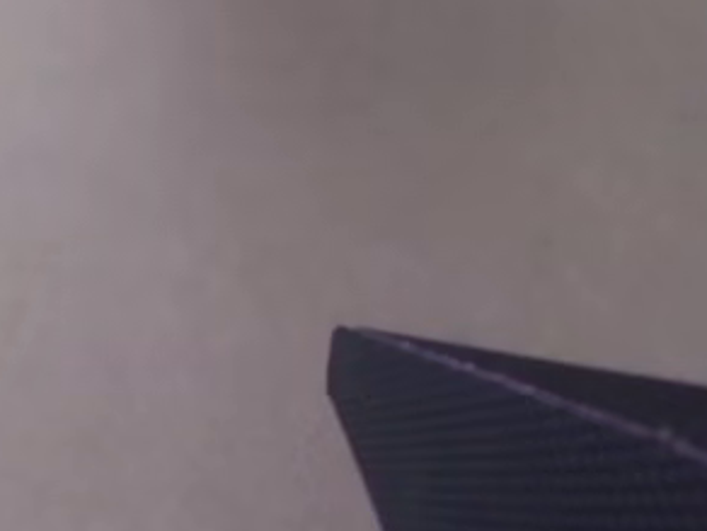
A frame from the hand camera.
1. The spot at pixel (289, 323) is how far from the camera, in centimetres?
27.9 cm.
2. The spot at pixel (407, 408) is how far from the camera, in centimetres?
9.5 cm.
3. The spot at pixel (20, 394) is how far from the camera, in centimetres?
23.4 cm.
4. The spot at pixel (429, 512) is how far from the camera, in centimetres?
9.0 cm.
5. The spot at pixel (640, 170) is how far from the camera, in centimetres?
37.3 cm.
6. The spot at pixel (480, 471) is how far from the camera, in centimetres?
7.9 cm.
